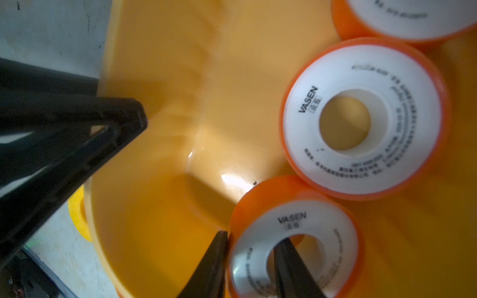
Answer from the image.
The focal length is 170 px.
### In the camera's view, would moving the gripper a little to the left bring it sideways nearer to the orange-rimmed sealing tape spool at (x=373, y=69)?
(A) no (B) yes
A

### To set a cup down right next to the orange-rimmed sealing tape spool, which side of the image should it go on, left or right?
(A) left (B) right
B

